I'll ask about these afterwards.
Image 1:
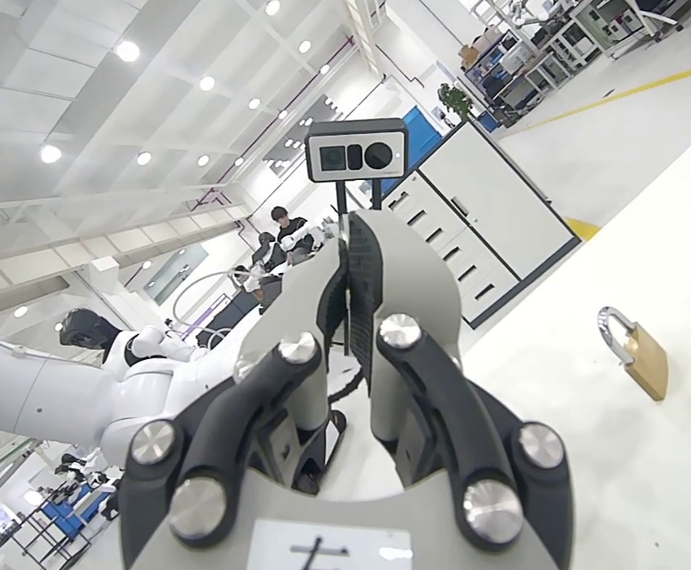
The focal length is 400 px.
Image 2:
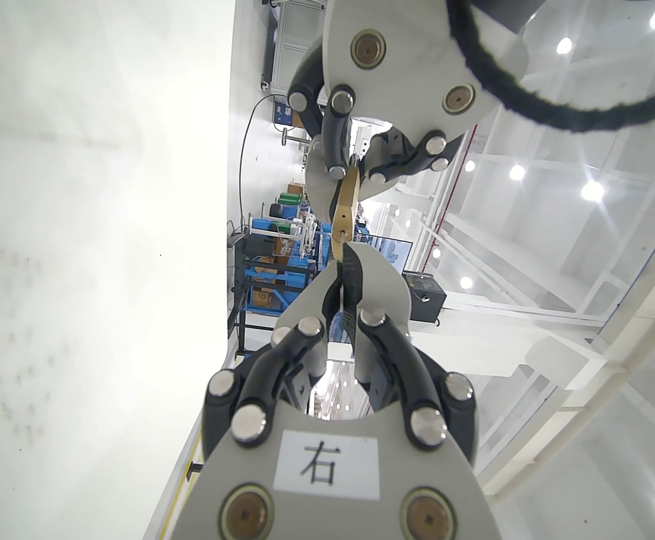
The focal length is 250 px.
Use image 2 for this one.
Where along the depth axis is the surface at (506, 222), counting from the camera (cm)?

Approx. 354 cm

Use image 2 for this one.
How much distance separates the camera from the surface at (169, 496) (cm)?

Approx. 191 cm

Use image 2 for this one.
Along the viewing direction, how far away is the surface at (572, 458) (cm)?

Approx. 253 cm

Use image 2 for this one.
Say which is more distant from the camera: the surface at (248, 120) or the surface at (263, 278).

The surface at (263, 278)

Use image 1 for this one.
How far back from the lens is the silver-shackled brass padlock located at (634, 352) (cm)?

Approx. 27 cm

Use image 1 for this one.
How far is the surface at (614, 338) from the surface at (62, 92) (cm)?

Approx. 415 cm

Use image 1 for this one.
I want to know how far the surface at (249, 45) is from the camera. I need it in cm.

Approx. 444 cm

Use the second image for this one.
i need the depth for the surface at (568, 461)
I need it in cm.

Approx. 257 cm

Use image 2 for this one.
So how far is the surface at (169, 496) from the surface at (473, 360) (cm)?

Approx. 306 cm

